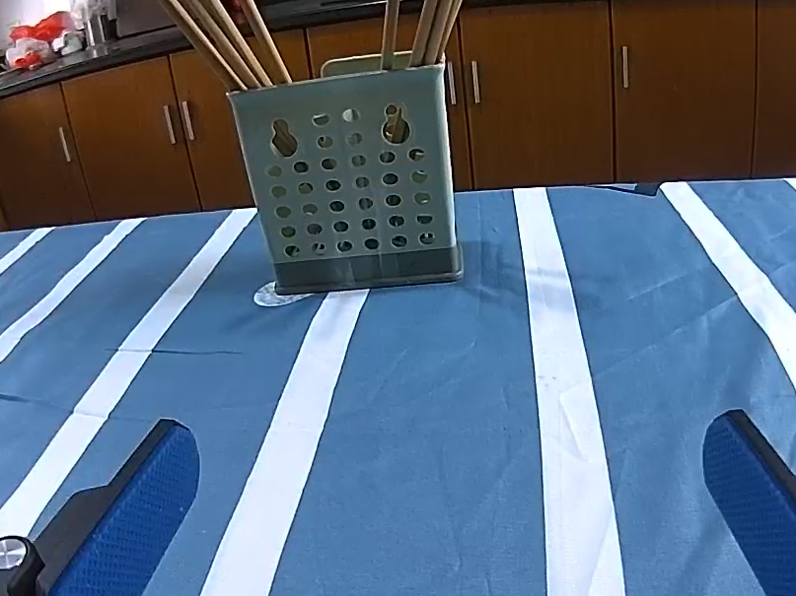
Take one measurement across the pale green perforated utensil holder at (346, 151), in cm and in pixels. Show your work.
Real size ≈ 12.6 cm
Edges: (250, 182), (450, 164)
Apparent size = √((450 - 250)² + (182 - 164)²) = 201 px
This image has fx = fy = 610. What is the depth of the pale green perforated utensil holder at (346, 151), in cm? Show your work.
Depth = focal length × real size / apparent size = 610 × 12.6 / 201 = 38.2 cm
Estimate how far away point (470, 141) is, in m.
1.53
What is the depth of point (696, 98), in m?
1.48
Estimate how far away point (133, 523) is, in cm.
8.2
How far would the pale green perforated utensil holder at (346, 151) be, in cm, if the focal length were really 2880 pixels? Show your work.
Depth = focal length × real size / apparent size = 2880 × 12.6 / 201 = 180.5 cm
